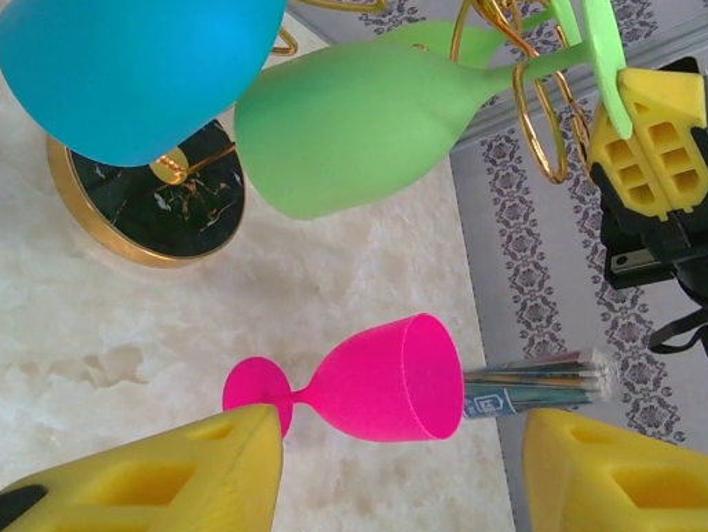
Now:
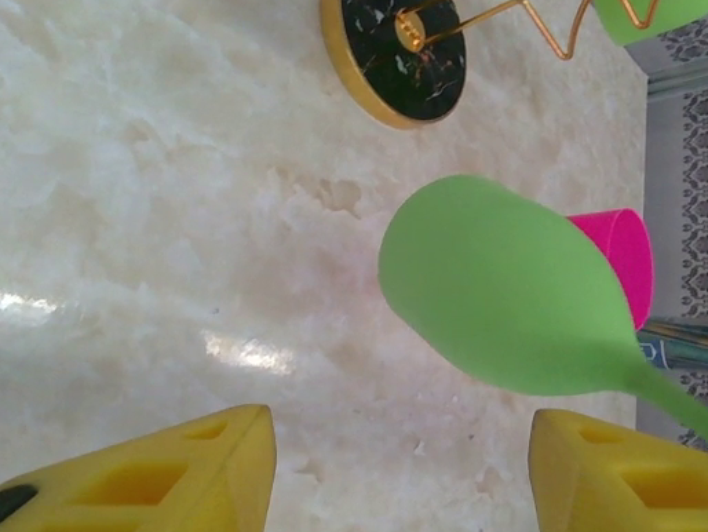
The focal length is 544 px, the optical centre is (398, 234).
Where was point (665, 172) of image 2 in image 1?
[481, 216]
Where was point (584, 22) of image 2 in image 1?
hidden
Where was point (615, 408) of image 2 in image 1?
[480, 459]
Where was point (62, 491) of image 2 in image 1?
on the gripper
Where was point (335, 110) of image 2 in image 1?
[91, 272]
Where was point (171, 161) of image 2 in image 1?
out of view
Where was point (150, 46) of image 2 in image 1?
out of view
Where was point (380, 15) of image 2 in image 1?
hidden
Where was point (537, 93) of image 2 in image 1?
hidden
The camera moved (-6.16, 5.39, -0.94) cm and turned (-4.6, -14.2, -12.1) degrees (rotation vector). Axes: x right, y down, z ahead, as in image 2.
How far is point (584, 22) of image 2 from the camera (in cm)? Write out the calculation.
In image 1: hidden, so can't triangulate
Depth ≈ 74.3 cm
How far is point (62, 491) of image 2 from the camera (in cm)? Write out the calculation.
In image 1: it moves with the camera, so can't triangulate
Depth ≈ 6.3 cm
